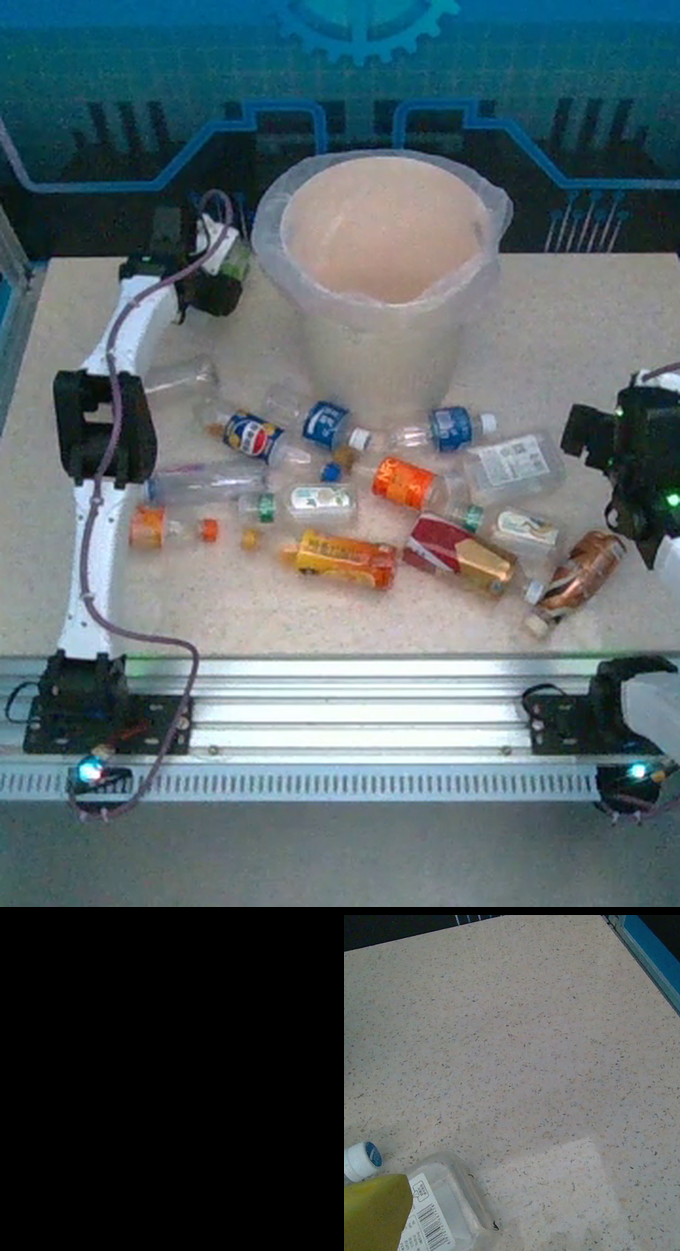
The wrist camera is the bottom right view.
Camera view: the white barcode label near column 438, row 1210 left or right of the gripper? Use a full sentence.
With the gripper as reference, the white barcode label near column 438, row 1210 sits to the left.
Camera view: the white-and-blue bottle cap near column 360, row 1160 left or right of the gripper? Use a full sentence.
With the gripper as reference, the white-and-blue bottle cap near column 360, row 1160 sits to the left.
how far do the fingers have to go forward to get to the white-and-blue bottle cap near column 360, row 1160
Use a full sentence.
Moving straight along its axis, the tool tip reaches the level of the white-and-blue bottle cap near column 360, row 1160 after 10.8 cm.
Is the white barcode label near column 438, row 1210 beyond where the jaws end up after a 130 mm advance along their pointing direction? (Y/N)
N
